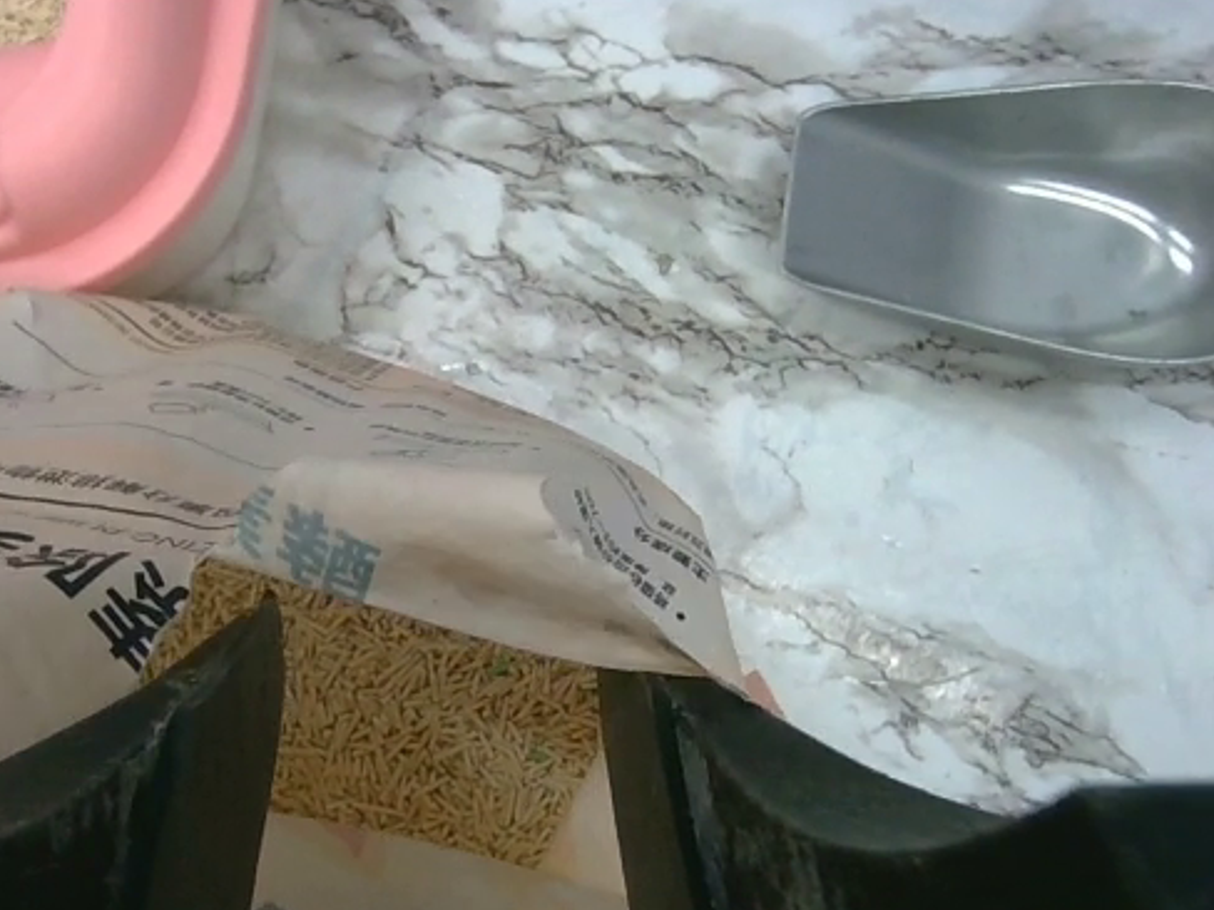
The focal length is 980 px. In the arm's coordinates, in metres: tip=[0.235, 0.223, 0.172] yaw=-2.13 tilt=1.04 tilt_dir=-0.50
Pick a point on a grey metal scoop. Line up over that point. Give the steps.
Grey metal scoop: pixel (1073, 220)
Going straight down, the gripper lands at: (513, 649)
Gap right in the picture ≈ 0.176 m
Gap up in the picture ≈ 0.129 m
Picture right, in the arm's axes = (cos(yaw), sin(yaw)) = (cos(-2.13), sin(-2.13)) = (-0.531, -0.848)
Picture up, in the arm's axes = (-sin(yaw), cos(yaw)) = (0.848, -0.531)
Move = gap right × picture right + gap up × picture up = 0.176 × (-0.531, -0.848) + 0.129 × (0.848, -0.531) = (0.016, -0.218) m
Target = tip + move = (0.235, 0.223) + (0.016, -0.218) = (0.251, 0.005) m
Length of the move = √(0.016² + (-0.218)²) = 0.219 m
Lined up already (within 0.02 m)? 0.219 ≥ 0.02, so no
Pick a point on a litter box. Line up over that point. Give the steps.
Litter box: pixel (83, 157)
Going straight down, the gripper lands at: (513, 649)
Gap right in the picture ≈ -0.096 m
Gap up in the picture ≈ 0.117 m
Picture right, in the arm's axes = (cos(yaw), sin(yaw)) = (cos(-2.13), sin(-2.13)) = (-0.531, -0.848)
Picture up, in the arm's axes = (-sin(yaw), cos(yaw)) = (0.848, -0.531)
Move = gap right × picture right + gap up × picture up = -0.096 × (-0.531, -0.848) + 0.117 × (0.848, -0.531) = (0.150, 0.019) m
Target = tip + move = (0.235, 0.223) + (0.150, 0.019) = (0.385, 0.242) m
Length of the move = √(0.150² + 0.019²) = 0.151 m
Lined up already (within 0.02 m)? 0.151 ≥ 0.02, so no
